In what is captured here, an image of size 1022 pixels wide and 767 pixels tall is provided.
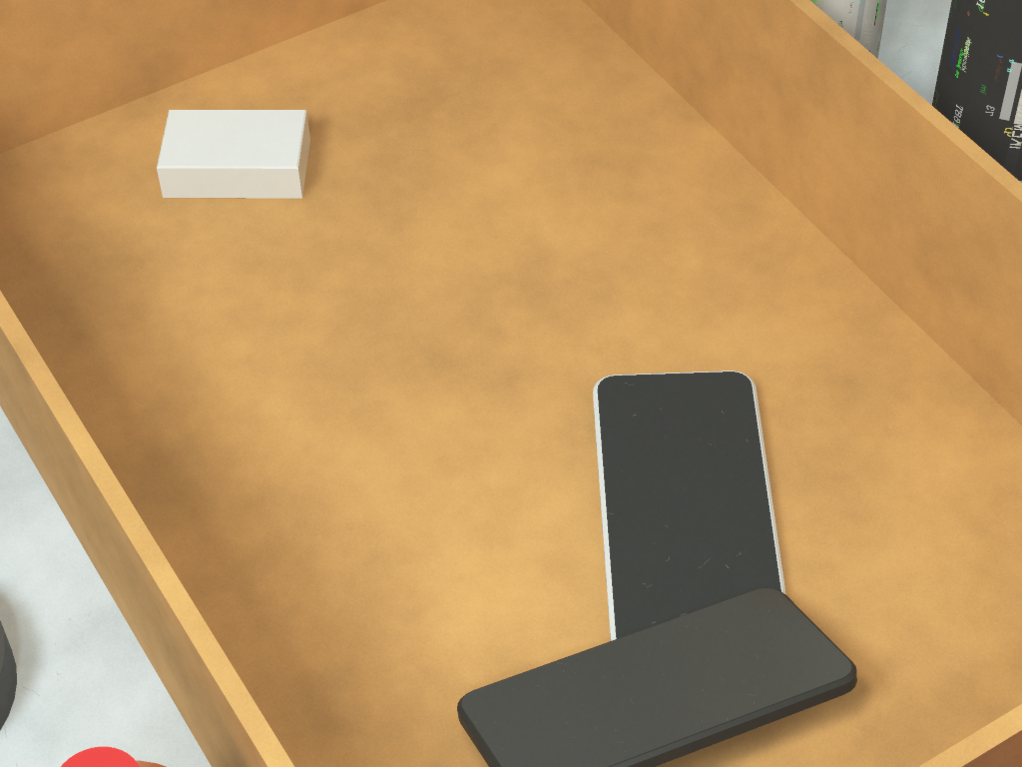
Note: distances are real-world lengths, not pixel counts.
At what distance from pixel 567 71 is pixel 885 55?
0.175m

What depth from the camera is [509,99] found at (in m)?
1.048

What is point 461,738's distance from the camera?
31.24 inches

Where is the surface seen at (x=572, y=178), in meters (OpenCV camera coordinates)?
(0.032, -0.106, 1.007)

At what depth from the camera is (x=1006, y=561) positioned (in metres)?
0.845

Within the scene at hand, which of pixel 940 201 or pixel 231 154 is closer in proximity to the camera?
pixel 940 201

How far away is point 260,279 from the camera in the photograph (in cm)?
96.5

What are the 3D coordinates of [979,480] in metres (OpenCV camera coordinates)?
(0.210, 0.044, 0.874)

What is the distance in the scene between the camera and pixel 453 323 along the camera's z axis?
943 mm

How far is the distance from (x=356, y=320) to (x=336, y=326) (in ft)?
0.033

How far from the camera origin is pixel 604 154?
1.018m

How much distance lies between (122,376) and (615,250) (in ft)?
0.818

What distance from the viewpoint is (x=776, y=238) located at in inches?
38.42

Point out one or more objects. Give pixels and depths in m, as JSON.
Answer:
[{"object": "phone", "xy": [661, 689], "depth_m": 0.769}]

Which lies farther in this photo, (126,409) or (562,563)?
(126,409)

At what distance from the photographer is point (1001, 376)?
891 millimetres

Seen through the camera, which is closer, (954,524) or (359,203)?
(954,524)

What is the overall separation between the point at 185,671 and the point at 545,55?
46.4 cm
